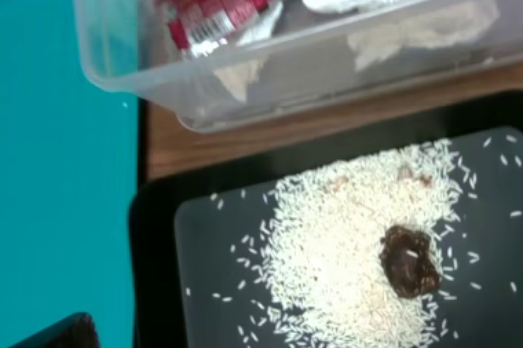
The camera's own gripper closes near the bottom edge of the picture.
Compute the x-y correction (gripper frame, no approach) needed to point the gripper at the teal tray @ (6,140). 10.4 in to the left and 2.4 in down
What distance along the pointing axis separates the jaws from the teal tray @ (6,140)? 11.3 in
